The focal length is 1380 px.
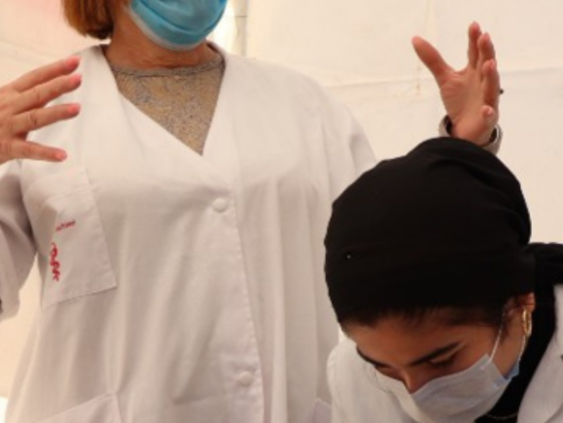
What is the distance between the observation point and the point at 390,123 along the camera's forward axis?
3493 mm

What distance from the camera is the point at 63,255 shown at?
221 centimetres

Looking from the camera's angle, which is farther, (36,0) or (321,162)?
(36,0)

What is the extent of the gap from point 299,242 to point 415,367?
66cm

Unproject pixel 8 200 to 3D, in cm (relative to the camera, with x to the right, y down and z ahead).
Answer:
(-45, -2, 228)

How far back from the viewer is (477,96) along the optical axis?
226 cm

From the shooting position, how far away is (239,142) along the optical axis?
7.64ft

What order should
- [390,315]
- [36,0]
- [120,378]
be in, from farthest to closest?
[36,0] > [120,378] > [390,315]

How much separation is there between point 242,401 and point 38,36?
4.00 feet

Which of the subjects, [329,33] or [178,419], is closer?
[178,419]

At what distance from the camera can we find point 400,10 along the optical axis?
3.47 m

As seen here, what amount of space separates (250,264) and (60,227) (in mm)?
317

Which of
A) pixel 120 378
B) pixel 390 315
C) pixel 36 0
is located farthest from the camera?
pixel 36 0

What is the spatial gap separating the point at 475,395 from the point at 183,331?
653 millimetres

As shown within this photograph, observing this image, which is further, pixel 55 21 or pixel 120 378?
pixel 55 21

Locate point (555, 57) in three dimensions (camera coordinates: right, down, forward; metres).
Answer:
(0.64, -0.36, 3.31)

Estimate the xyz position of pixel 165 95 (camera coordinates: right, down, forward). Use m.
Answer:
(-0.20, -0.20, 2.39)

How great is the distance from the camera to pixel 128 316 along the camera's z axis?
2218 millimetres

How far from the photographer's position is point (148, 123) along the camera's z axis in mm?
2317

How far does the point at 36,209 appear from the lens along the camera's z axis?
2249mm

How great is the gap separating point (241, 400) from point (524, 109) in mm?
1377

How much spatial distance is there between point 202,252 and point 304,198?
204mm

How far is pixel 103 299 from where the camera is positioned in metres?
2.22
